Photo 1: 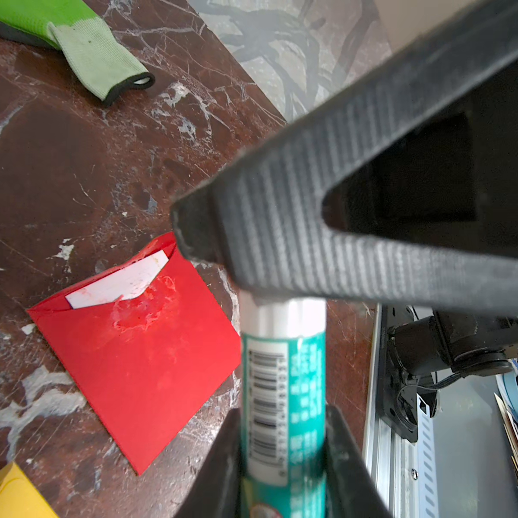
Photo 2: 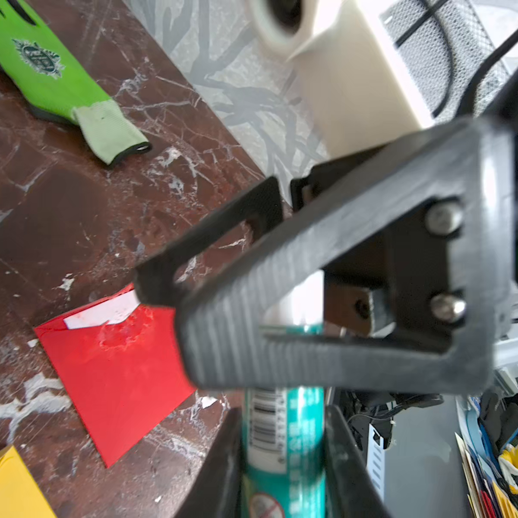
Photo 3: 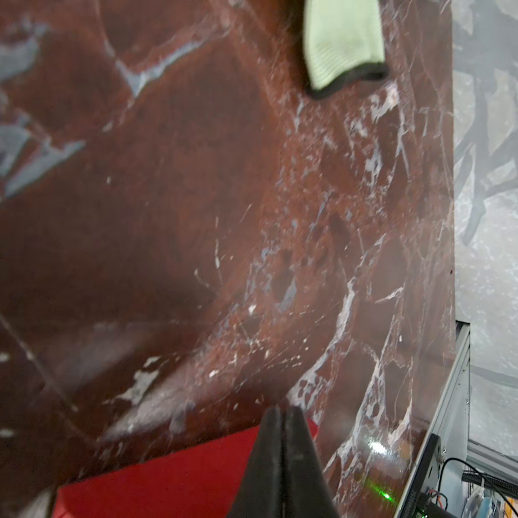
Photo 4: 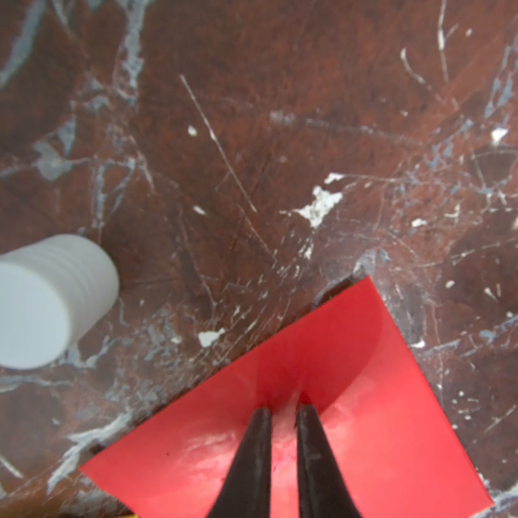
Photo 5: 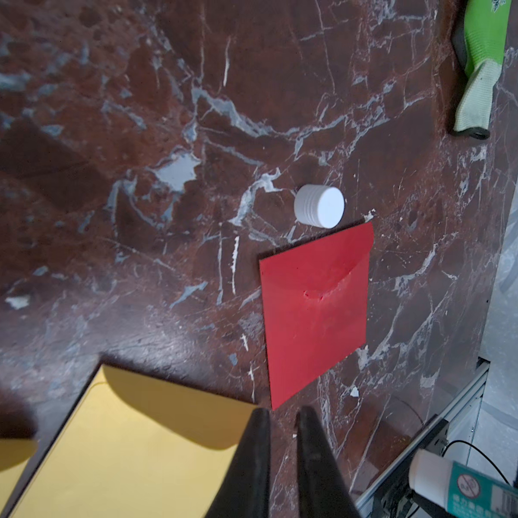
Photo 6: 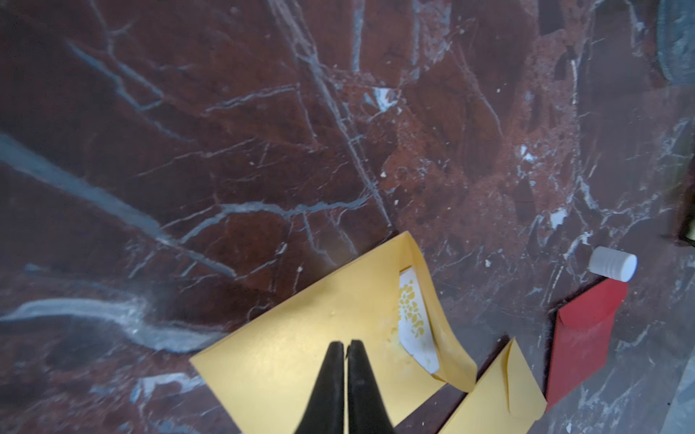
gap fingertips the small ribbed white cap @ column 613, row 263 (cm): 25
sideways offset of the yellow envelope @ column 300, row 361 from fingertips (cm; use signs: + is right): -2
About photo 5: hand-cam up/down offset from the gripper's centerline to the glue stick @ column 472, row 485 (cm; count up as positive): -8
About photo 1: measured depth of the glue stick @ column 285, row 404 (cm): 6
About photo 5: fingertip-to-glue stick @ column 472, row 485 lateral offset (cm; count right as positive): 10
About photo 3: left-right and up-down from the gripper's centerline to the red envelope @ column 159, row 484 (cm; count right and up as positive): -4, -2
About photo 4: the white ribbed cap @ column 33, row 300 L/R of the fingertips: left
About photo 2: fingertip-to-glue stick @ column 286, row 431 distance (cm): 3
